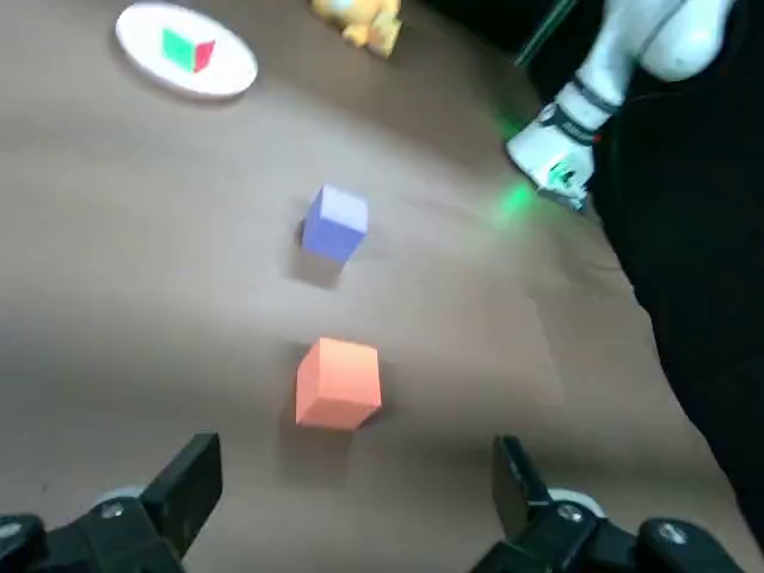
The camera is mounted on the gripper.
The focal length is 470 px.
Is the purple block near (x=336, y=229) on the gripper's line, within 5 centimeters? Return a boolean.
false
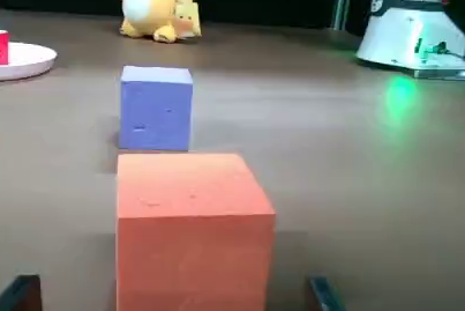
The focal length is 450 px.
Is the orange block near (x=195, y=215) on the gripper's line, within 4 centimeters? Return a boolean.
true
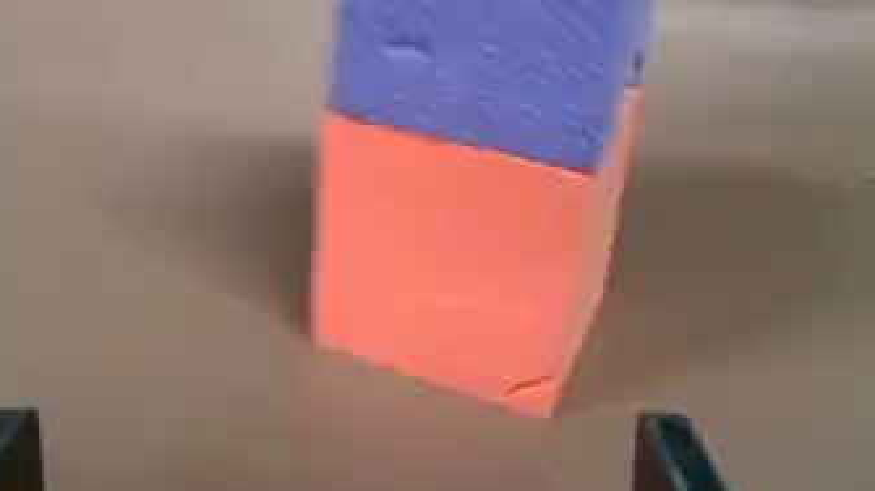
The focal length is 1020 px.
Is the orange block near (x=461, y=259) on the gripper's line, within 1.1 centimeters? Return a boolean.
false
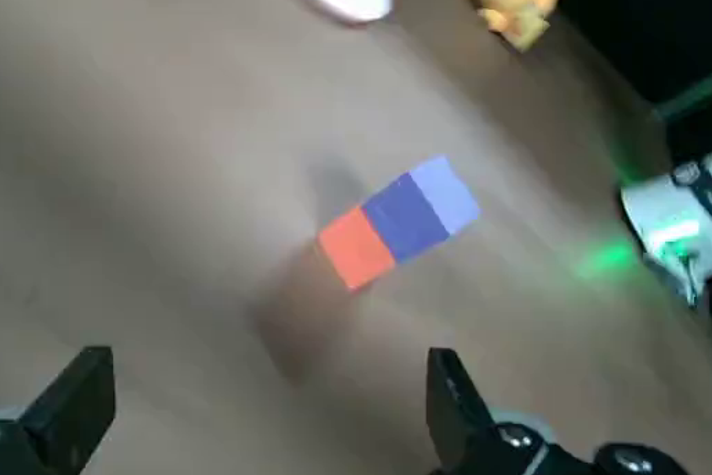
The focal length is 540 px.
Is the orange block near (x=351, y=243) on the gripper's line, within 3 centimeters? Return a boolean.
false
